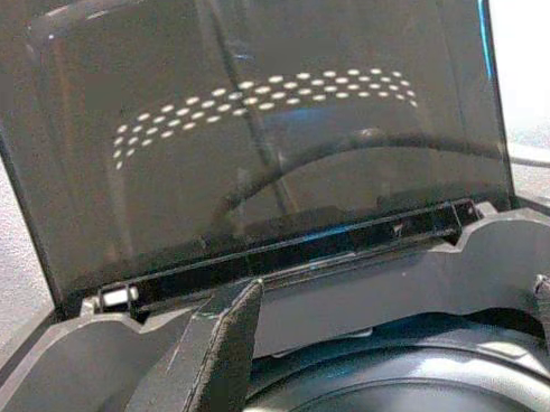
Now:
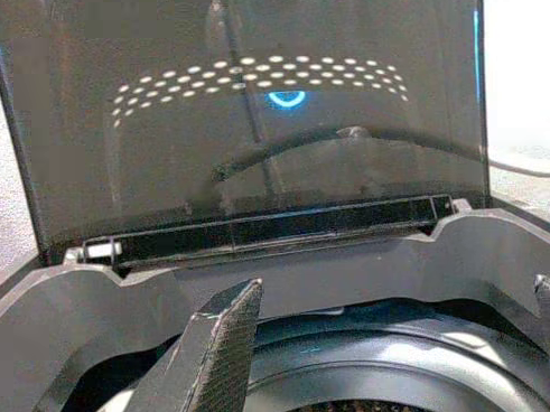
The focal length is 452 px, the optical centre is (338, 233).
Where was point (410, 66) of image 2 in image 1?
[417, 70]
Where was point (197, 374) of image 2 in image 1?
on the gripper
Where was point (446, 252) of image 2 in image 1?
[474, 261]
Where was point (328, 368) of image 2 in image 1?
[362, 390]
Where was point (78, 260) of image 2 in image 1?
[95, 310]
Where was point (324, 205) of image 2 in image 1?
[341, 224]
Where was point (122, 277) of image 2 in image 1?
[141, 323]
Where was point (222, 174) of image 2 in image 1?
[232, 202]
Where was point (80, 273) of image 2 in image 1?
[97, 325]
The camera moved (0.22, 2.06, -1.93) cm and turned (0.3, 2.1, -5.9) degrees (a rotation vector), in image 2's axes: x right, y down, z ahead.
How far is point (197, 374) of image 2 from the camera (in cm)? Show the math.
Same point in image 1: it moves with the camera, so can't triangulate
Depth by eye ~ 7.3 cm
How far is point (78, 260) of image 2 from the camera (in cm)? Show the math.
Same point in image 1: (95, 310)
Lens distortion: small
Corrected for the turn = (95, 310) rotated by (-0.3, -2.1, 5.9) degrees = (66, 287)
Disparity in y = 287 - 260 = 27 px
Pixels from centre = 287 - 233 = 54 px
Depth = (focal length * move down - pixels from centre * move ahead) / disparity = (452 * 2.06 - 54 * (-1.93)) / 27 = (931.12 - (-104.22)) / 27 = 1035.34 / 27 = 38.3 cm
